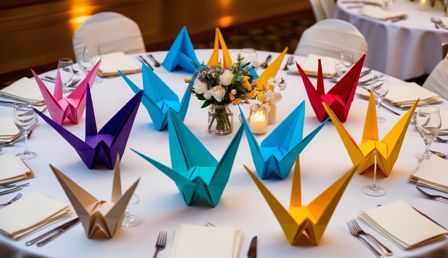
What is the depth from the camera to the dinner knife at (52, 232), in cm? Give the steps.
Opposite edges: (27, 245), (79, 219)
Actual size across the view ≈ 18.1 cm
Size in pixels = √((79 - 27)² + (245 - 219)²) = 58 px
Focal length ≈ 460 px
Depth = focal length × actual size / size in pixels = 460 × 18.1 / 58 = 143.6 cm
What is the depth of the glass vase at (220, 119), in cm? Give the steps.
Opposite edges: (220, 104), (220, 135)
Actual size across the view ≈ 13.9 cm
Size in pixels = 135 - 104 = 31 px
Depth = focal length × actual size / size in pixels = 460 × 13.9 / 31 = 206.3 cm
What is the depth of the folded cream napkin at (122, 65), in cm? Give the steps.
Opposite edges: (97, 73), (140, 66)
Actual size across the view ≈ 27.1 cm
Size in pixels = √((140 - 97)² + (73 - 66)²) = 44 px
Depth = focal length × actual size / size in pixels = 460 × 27.1 / 44 = 283.3 cm
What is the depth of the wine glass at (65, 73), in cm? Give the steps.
Opposite edges: (64, 57), (67, 92)
Actual size across the view ≈ 18.0 cm
Size in pixels = √((67 - 64)² + (92 - 57)²) = 35 px
Depth = focal length × actual size / size in pixels = 460 × 18.0 / 35 = 236.6 cm
